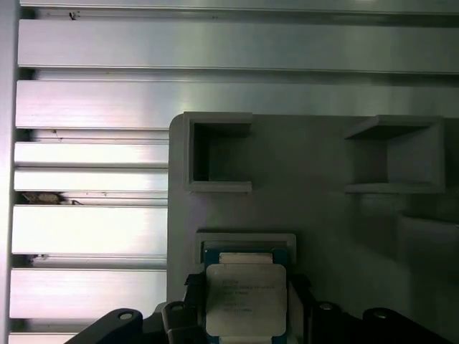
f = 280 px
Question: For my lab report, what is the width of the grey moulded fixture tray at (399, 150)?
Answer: ~0.047 m.

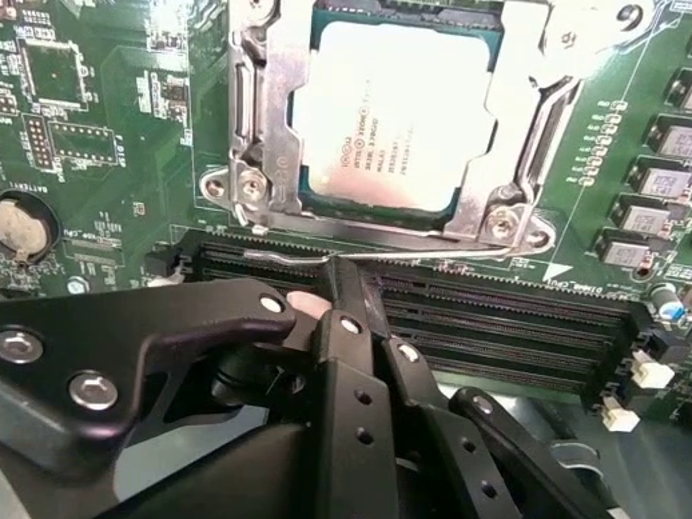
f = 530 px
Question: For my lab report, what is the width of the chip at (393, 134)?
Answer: ~0.049 m.

